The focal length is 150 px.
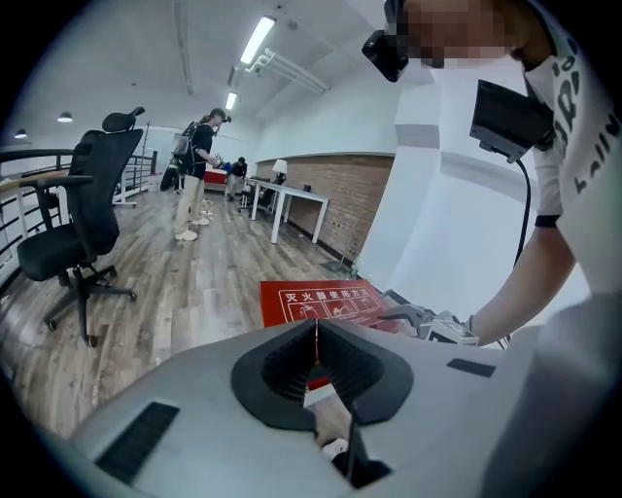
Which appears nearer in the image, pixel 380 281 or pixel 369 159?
pixel 380 281

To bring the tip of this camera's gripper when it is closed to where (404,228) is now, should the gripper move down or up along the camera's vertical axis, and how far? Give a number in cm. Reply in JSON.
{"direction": "up", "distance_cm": 23.8}

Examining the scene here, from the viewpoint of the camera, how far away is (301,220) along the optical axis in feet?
8.06

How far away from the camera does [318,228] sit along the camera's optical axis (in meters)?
2.15

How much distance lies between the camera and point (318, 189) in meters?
2.18

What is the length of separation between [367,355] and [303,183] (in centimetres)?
263.1

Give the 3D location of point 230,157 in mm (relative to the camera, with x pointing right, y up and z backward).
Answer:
(-3084, 3377, -4491)

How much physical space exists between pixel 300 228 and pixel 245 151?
15.432ft

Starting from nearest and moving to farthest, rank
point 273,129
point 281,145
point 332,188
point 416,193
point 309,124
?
point 416,193 → point 332,188 → point 309,124 → point 281,145 → point 273,129

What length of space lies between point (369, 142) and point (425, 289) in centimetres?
169.6

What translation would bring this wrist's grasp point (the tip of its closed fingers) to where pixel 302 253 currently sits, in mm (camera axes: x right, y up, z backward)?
(-164, -5, -1790)

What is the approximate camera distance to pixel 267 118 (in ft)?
10.45

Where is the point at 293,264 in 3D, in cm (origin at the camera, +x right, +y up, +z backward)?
(-23.4, -17.2, -164.7)

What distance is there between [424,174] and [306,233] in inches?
69.70

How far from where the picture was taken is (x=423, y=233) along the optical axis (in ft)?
3.91

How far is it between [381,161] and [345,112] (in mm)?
1095

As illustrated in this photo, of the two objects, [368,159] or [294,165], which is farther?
[294,165]

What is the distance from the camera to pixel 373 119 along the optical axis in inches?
55.17

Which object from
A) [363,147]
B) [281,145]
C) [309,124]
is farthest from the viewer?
[281,145]

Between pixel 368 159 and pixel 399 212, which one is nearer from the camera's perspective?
pixel 399 212

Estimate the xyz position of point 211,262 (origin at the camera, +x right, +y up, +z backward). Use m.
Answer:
(-1.042, -0.134, -1.310)

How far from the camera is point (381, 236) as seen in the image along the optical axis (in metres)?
1.32

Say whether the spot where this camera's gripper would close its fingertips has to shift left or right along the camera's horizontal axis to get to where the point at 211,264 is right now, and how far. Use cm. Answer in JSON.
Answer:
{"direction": "left", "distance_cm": 103.5}

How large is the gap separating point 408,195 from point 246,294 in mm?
1630

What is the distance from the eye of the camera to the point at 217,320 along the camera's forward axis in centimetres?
84.7

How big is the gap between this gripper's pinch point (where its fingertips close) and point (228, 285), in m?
1.30

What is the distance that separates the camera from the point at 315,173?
7.276 ft
